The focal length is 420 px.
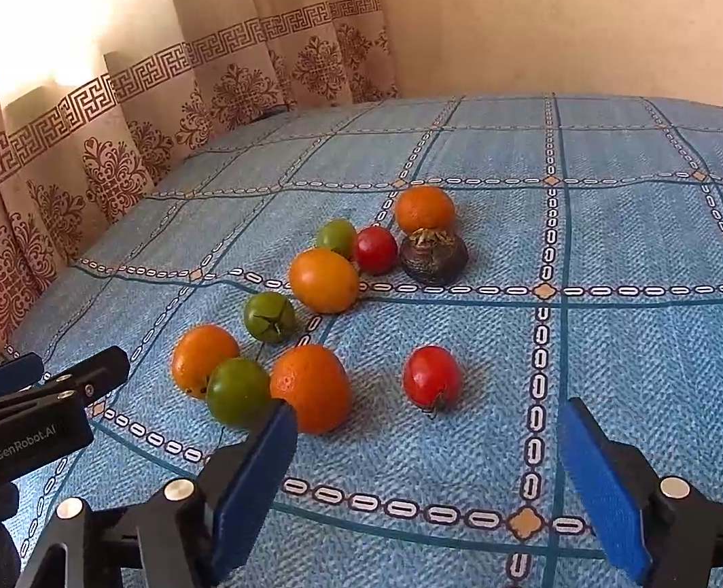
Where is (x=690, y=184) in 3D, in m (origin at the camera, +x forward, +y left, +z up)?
(0.238, -0.247, 0.086)

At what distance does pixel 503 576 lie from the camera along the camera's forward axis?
4.51 inches

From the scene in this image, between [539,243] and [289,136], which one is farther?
[289,136]

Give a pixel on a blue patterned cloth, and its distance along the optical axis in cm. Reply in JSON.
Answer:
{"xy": [632, 232], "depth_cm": 22.7}

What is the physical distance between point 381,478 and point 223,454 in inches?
3.61

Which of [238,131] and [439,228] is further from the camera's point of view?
[238,131]

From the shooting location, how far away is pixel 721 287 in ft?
0.55

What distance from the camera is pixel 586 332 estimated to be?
0.602 ft

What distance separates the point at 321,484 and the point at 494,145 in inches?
12.68

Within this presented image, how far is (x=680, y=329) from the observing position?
163 mm

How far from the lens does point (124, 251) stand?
1.293ft

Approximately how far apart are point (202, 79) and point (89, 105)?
0.29 meters

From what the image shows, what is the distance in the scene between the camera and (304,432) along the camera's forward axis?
17.4 centimetres

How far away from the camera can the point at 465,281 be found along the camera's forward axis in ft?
0.78

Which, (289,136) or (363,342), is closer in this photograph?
(363,342)

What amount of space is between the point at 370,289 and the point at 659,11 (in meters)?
1.10

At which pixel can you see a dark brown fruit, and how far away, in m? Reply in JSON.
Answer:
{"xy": [433, 256], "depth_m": 0.233}

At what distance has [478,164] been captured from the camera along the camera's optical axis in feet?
1.10

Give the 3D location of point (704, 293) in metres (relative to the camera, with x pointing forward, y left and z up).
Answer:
(0.171, -0.185, 0.001)
